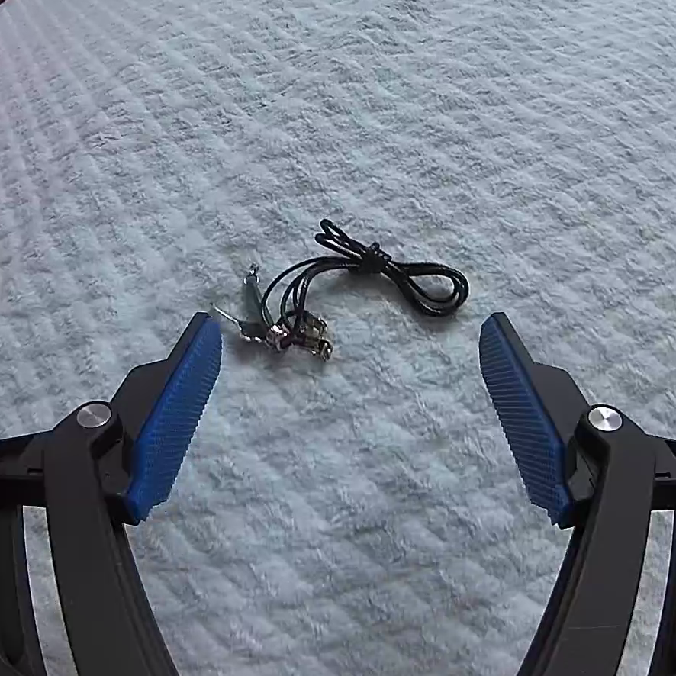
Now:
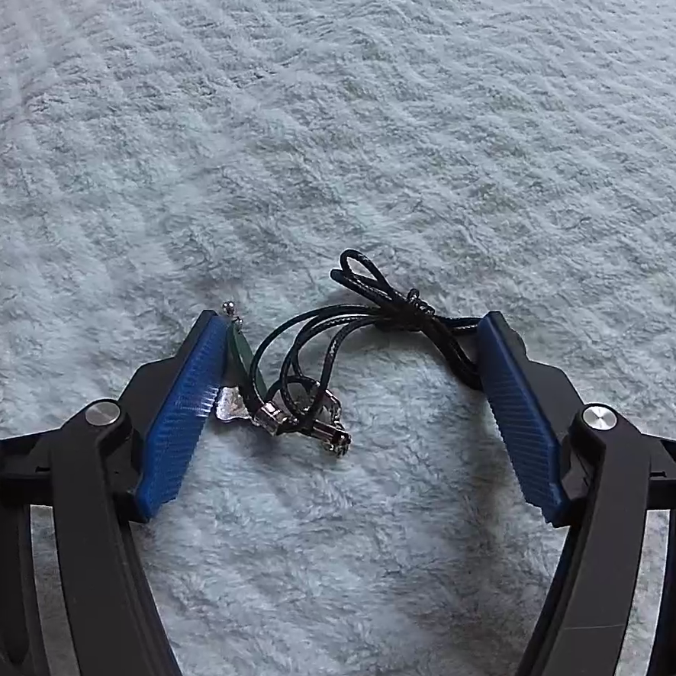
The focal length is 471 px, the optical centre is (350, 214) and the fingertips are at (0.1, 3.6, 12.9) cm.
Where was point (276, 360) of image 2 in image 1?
[280, 297]
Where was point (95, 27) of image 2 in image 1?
[131, 75]
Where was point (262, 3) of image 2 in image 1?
[261, 44]
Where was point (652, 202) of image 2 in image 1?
[578, 171]
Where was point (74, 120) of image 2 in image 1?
[127, 152]
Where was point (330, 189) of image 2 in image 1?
[318, 182]
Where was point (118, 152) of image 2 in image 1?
[163, 173]
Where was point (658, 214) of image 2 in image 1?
[584, 180]
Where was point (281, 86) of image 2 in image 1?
[278, 111]
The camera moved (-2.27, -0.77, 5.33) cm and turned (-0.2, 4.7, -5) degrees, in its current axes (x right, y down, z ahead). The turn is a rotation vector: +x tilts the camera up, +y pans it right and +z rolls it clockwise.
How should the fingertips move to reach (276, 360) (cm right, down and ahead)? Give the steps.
In image 1: (280, 297)
Lens distortion: small
Corrected for the turn = (280, 297) rotated by (0.2, -4.7, 5) degrees = (233, 288)
Parallax in y = 288 - 360 = -72 px
Pixels from centre = 288 - 214 = 74 px
Depth = (focal length × move down - pixels from centre × move ahead) / parallax = (471 × (-0.77) - 74 × 5.33) / (-72) = (-362.67 - 394.42) / (-72) = -757.09 / (-72) = 10.5 cm
Right of the camera ≈ -1.7 cm
Down from the camera ≈ 3.4 cm
Offset = (right, down, depth) - fingertips = (-1.7, 3.4, 10.5) - (0.1, 3.6, 12.9) = (-1.8, -0.2, -2.4) cm
Between the fingers? yes
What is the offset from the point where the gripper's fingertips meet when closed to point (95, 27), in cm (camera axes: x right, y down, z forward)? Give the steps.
In image 1: (131, 75)
Lens distortion: too large to triangulate
Depth ≈ 19.3 cm
Right of the camera ≈ -12.5 cm
Down from the camera ≈ -9.2 cm
Offset = (right, down, depth) - fingertips = (-12.5, -9.2, 19.3) - (0.1, 3.6, 12.9) = (-12.6, -12.8, 6.4) cm
Between the fingers? no
